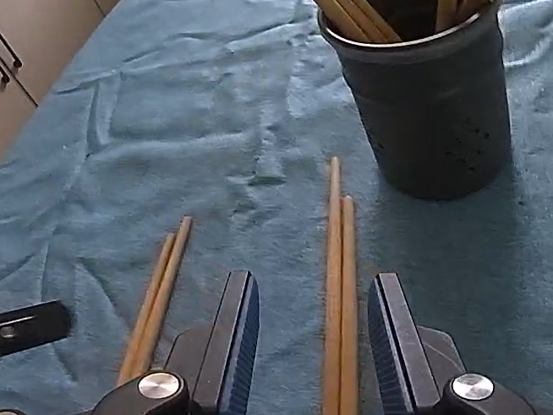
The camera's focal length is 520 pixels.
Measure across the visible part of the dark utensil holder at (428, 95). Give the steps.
Actual size ≈ 7.0 cm
Opposite edges: (356, 105), (502, 43)
Size in pixels = √((502 − 356)² + (105 − 43)²) = 159 px
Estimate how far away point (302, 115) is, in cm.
34.1
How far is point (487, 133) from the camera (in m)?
0.233
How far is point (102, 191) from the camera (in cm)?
36.1
